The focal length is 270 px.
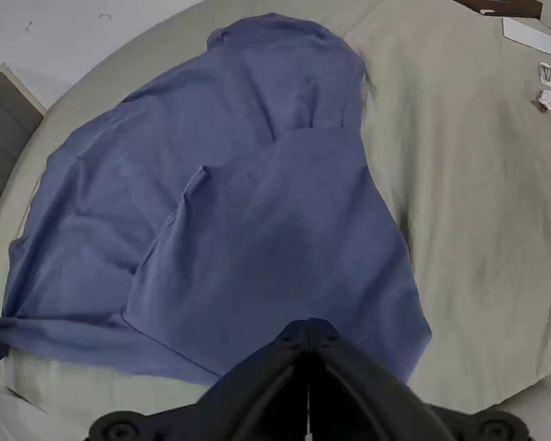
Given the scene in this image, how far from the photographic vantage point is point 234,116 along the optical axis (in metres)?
0.276

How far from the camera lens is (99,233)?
0.266 metres

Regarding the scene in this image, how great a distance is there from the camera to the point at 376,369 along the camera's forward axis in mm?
69

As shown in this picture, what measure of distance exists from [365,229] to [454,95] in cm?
17.0

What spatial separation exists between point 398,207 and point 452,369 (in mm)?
113

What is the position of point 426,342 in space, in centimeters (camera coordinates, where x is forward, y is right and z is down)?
(13.0, 8.5, 7.2)

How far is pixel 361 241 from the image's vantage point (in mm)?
174

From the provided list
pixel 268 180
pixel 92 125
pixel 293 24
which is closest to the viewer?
pixel 268 180

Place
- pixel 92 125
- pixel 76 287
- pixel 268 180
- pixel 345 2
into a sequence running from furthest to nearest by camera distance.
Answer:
pixel 92 125
pixel 345 2
pixel 76 287
pixel 268 180

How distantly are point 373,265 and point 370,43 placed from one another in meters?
0.285

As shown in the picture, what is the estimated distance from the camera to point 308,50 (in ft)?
0.960

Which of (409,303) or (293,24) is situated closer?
(409,303)

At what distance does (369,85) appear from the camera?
0.240 m

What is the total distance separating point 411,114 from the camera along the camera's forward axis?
20.7cm

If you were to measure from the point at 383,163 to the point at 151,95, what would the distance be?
1.248ft

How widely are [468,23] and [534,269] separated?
368 millimetres

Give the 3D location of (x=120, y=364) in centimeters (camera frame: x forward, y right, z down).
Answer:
(18.9, -13.6, 12.3)

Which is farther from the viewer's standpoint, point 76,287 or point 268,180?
point 76,287

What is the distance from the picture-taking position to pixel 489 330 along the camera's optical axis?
11.7 centimetres

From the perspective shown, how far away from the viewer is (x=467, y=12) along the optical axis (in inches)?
10.68

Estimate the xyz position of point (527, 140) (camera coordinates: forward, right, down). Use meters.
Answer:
(0.155, 0.214, -0.068)

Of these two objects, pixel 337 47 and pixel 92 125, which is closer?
pixel 337 47

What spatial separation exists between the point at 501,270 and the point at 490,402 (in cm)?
8.4
